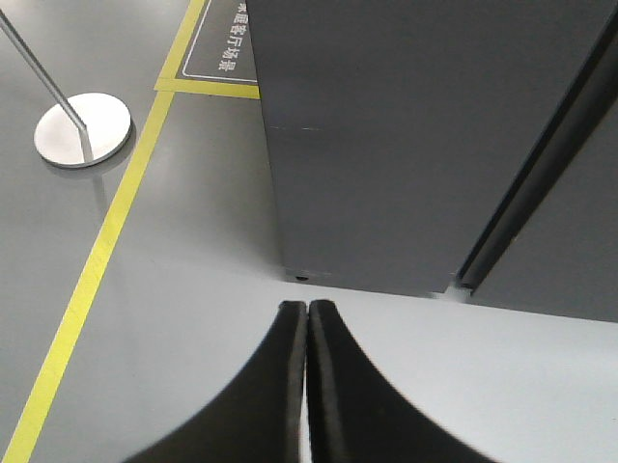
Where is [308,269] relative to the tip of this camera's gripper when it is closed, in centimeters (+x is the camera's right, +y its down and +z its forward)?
(-0.4, 9.5, 97.0)

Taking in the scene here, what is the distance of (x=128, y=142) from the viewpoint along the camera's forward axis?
4.658ft

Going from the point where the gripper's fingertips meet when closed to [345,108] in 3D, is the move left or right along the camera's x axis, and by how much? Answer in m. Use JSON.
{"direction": "right", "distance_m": 0.047}

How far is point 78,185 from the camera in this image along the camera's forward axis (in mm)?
1347

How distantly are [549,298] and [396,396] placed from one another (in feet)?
3.636

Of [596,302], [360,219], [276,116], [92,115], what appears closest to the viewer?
[276,116]

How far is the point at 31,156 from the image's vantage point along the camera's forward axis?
1413mm

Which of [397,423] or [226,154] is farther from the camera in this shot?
[226,154]

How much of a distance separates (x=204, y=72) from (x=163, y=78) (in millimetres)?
133

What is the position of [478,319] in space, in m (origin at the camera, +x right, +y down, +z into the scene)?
(0.388, 0.242, 1.105)

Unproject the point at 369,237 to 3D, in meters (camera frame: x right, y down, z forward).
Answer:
(0.115, 0.044, 0.927)

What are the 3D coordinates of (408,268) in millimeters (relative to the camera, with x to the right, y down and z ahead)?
(211, 114, 1019)

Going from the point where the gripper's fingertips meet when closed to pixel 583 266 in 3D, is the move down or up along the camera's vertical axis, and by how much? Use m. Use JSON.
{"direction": "down", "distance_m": 0.067}

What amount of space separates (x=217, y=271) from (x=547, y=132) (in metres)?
0.803

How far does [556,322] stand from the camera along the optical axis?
43.09 inches

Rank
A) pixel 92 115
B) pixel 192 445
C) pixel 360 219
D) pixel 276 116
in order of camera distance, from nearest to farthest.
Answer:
pixel 192 445, pixel 276 116, pixel 360 219, pixel 92 115

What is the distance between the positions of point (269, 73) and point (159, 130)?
925mm

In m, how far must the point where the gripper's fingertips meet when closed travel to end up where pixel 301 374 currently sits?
0.031

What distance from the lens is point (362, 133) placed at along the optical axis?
0.680m

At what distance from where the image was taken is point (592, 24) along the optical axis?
504mm

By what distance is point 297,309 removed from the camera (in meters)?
0.109

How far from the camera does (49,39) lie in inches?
66.93

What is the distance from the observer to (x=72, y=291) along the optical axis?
1176 millimetres

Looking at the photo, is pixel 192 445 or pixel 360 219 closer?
pixel 192 445

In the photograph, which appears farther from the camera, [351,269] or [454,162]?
[351,269]

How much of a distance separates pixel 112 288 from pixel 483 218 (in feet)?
2.877

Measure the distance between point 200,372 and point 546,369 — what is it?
0.754 meters
